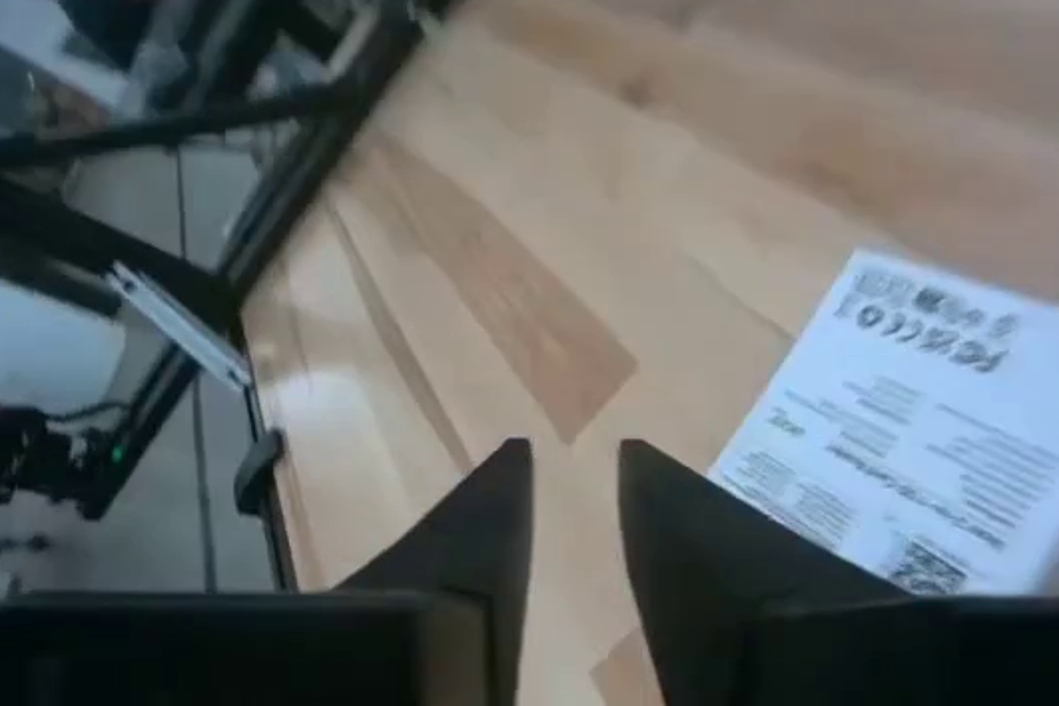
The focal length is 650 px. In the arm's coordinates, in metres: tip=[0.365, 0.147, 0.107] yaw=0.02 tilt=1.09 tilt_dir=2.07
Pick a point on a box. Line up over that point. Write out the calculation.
Box: pixel (930, 437)
Spot straight below the gripper: (831, 577)
Gap right in the image ≈ 0.038 m
Gap up in the image ≈ 0.027 m
Image right, in the arm's axes = (cos(yaw), sin(yaw)) = (cos(0.02), sin(0.02)) = (1.000, 0.020)
Image up, in the arm's axes = (-sin(yaw), cos(yaw)) = (-0.020, 1.000)
Move = gap right × image right + gap up × image up = 0.038 × (1.000, 0.020) + 0.027 × (-0.020, 1.000) = (0.037, 0.028) m
Goal = tip + move = (0.365, 0.147) + (0.037, 0.028) = (0.402, 0.175) m
Length of the move = √(0.037² + 0.028²) = 0.046 m
Lined up before moving (within 0.02 m)? 0.046 ≥ 0.02, so no
